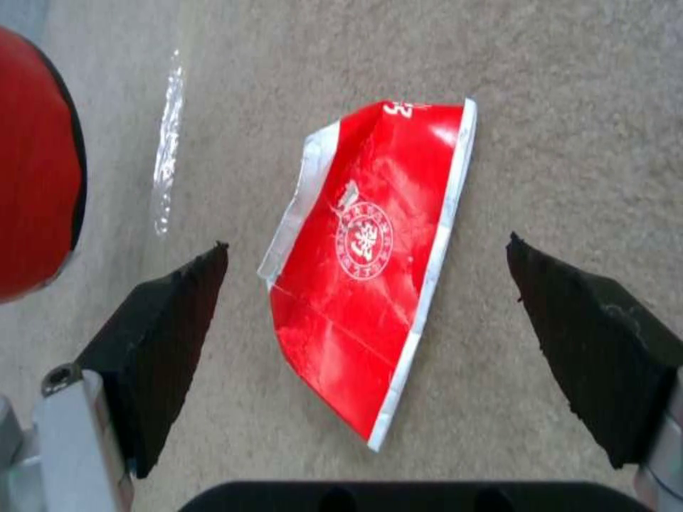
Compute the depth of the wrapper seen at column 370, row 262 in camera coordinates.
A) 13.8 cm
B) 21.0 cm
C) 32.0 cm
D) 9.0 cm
B
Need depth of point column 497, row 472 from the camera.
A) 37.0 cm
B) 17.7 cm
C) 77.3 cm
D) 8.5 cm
B
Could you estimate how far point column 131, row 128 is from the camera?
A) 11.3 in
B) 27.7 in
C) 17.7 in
C
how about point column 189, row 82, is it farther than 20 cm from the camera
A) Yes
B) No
A
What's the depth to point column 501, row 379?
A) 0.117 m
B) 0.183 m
B
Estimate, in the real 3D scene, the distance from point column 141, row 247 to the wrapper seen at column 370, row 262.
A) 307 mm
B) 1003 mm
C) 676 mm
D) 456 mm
A
